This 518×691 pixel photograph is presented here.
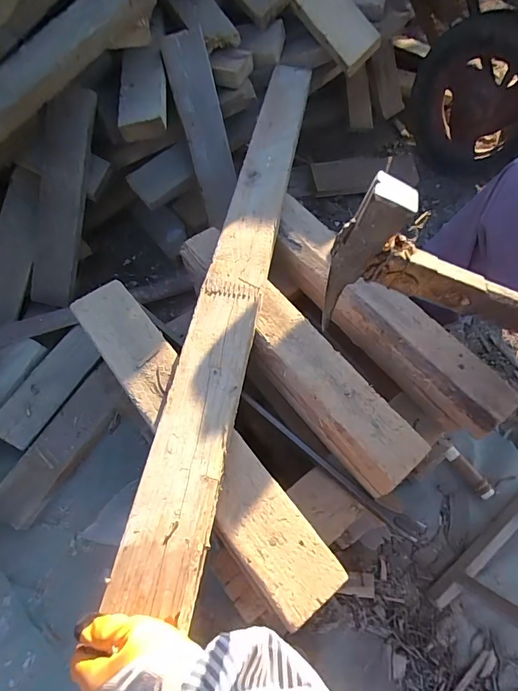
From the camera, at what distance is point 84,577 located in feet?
2.32

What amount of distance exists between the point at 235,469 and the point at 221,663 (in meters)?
0.22

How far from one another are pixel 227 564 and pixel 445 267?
1.460 ft

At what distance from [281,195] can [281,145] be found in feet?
0.40

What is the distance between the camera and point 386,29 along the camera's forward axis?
0.88m

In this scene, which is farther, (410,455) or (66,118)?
(66,118)

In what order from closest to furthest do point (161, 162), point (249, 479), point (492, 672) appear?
point (249, 479) < point (492, 672) < point (161, 162)

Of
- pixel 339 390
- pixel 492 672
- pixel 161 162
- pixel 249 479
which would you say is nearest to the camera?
pixel 249 479

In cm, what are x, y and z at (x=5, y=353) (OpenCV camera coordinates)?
(-51.2, 1.7, 80.7)

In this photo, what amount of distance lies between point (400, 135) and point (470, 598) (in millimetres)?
1333

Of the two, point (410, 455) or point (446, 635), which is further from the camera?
point (446, 635)

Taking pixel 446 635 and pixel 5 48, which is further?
pixel 446 635

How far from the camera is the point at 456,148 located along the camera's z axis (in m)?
1.20

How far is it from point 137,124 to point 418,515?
89.2 cm

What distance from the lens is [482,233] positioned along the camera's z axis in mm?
559

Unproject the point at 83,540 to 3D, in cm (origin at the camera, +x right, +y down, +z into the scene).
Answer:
(-32.0, 35.5, 72.8)

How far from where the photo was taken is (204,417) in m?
0.48

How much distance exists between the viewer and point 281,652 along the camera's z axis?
0.35 meters

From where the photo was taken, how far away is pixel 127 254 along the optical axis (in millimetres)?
1033

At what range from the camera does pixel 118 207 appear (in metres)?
0.99

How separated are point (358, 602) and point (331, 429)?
37.9 cm

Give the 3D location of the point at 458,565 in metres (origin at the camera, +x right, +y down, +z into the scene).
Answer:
(0.365, 0.401, 0.731)

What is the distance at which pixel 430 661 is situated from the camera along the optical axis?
65.8cm
